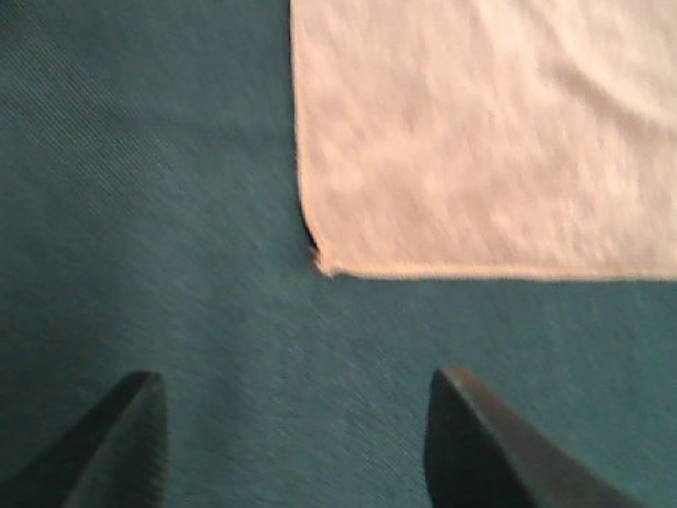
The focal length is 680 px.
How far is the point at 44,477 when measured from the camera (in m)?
0.08

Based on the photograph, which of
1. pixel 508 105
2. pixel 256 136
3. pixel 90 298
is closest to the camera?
pixel 90 298

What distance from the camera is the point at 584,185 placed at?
0.41 metres

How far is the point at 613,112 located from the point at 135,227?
310 millimetres

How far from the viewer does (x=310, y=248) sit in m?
0.31

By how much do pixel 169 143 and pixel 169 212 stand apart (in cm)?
3.1

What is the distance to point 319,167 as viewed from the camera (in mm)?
324

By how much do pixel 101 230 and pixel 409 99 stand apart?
177mm

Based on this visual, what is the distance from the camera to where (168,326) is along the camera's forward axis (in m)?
0.27

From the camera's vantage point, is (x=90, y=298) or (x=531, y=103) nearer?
(x=90, y=298)

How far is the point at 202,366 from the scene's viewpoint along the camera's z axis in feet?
0.90

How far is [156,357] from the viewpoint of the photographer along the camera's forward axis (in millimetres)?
266

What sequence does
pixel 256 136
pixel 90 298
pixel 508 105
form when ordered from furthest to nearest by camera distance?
pixel 508 105
pixel 256 136
pixel 90 298

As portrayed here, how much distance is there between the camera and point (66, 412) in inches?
9.71

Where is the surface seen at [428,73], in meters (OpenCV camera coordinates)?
(0.049, -0.098, 0.371)

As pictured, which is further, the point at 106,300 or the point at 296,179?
the point at 296,179

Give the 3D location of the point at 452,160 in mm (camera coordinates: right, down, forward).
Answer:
(60, -50, 365)

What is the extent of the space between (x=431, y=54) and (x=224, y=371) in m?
0.21

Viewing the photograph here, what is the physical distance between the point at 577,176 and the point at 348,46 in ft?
0.52

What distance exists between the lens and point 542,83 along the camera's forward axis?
0.41m

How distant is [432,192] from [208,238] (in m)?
0.13

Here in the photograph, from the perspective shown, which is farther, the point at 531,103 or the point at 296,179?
the point at 531,103

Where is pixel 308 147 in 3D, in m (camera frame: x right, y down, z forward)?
(-0.014, -0.051, 0.323)
